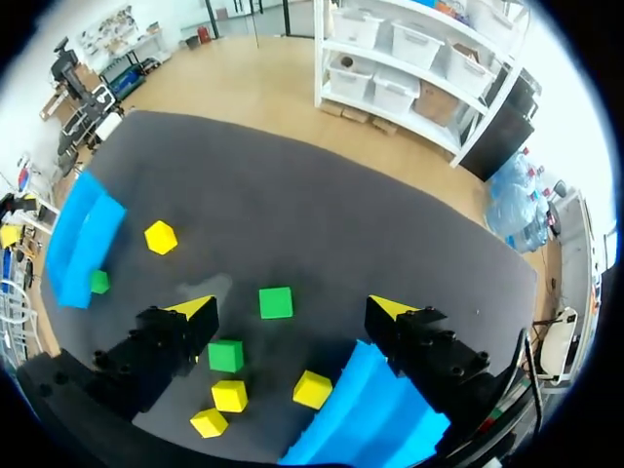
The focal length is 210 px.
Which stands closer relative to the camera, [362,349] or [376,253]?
[362,349]

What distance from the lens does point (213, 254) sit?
0.237 m

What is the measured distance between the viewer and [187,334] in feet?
0.213

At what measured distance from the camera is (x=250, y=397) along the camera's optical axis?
17.2cm

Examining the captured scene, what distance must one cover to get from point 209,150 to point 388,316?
33.5 cm

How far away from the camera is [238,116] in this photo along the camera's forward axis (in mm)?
1350

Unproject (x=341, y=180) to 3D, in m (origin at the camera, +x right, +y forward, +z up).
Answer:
(0.056, 0.267, 0.062)

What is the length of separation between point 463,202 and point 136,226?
1.523m

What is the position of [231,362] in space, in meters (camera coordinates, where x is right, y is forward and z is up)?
(-0.067, 0.165, -0.134)

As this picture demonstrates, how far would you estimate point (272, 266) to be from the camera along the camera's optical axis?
230 millimetres

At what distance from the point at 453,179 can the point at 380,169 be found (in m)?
0.557

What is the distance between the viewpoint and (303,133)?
4.075ft

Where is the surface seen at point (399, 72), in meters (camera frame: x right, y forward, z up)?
(0.645, 0.935, 1.002)

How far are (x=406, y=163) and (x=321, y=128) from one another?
0.595 meters

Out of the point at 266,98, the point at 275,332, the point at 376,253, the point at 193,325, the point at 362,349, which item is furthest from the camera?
the point at 266,98

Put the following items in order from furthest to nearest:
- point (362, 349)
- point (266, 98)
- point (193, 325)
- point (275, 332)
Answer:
point (266, 98)
point (275, 332)
point (362, 349)
point (193, 325)

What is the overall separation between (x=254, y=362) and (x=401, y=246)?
0.720 ft

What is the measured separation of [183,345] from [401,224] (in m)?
0.256

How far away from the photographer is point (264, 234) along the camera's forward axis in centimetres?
24.4

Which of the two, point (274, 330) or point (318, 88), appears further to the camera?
point (318, 88)

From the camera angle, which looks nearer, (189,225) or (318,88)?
(189,225)

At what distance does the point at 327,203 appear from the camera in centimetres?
25.6

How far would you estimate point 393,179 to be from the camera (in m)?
0.265
